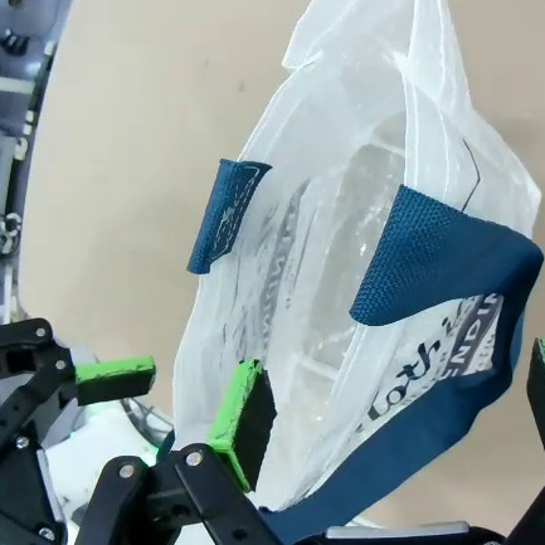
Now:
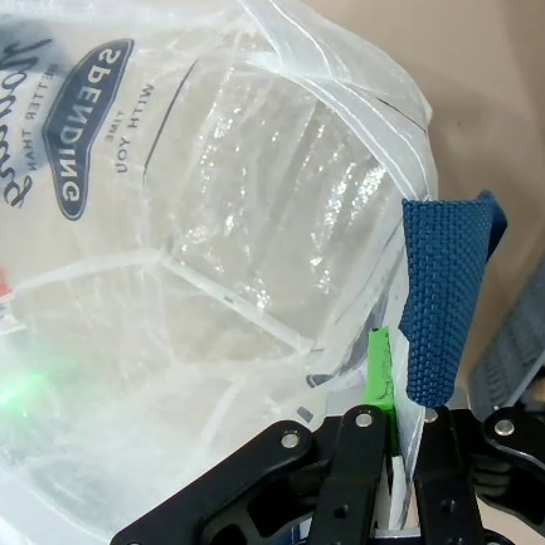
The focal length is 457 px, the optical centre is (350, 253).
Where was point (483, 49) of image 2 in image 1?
out of view
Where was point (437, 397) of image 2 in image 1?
on the gripper
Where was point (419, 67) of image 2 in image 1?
[543, 162]
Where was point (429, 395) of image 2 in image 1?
on the gripper
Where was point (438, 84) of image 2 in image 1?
out of view
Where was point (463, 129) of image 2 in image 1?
out of view
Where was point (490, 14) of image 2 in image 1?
out of view
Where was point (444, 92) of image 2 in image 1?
out of view
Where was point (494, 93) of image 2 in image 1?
out of view
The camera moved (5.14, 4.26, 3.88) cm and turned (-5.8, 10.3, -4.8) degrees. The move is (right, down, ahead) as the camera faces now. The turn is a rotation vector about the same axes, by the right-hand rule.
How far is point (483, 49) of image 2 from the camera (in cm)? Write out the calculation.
In image 1: out of view, so can't triangulate
Depth by eye: about 32.9 cm
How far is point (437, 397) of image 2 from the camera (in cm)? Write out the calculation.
In image 1: it moves with the camera, so can't triangulate
Depth by eye: about 10.8 cm
